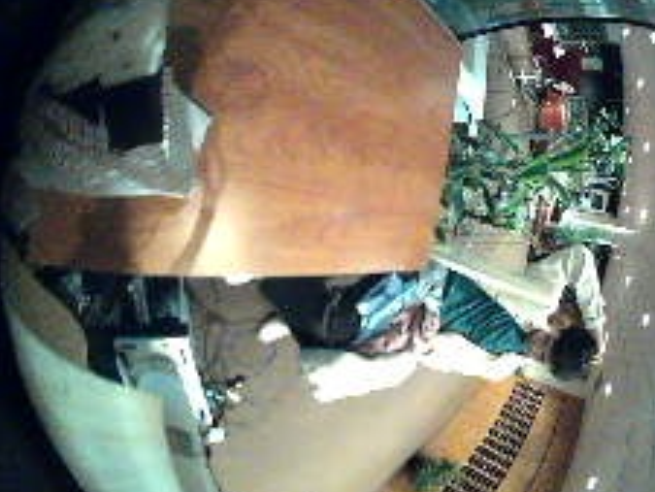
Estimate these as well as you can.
i need the depth for the spot at pixel x=353, y=409
I need it in inches. Tell me briefly. -> Close to 64.7 in.
How do the spot at pixel x=528, y=394 and the spot at pixel x=248, y=132 compare, which is closer to the camera? Tell me briefly. -> the spot at pixel x=248, y=132
Is the spot at pixel x=275, y=333 less than 31 in out from the lens? -> no
Find the difference in distance from the camera, the spot at pixel x=359, y=342 versus the spot at pixel x=371, y=237. I need it in inches. Answer in a sentence. -> The spot at pixel x=359, y=342 is farther by 9.0 in.
What distance separates the spot at pixel x=490, y=400 from the camera? I need it in inches. Answer in a sentence. -> The camera is 130.0 in from the spot at pixel x=490, y=400.
What is the direct line distance between the spot at pixel x=528, y=394 and the spot at pixel x=353, y=409? I need it in inches. Answer in a sentence. -> My estimate is 191.3 in.
Any idea how far the spot at pixel x=359, y=342 is from the spot at pixel x=248, y=132? I need it in inches. Answer in a sentence. -> I'd say 22.5 in.
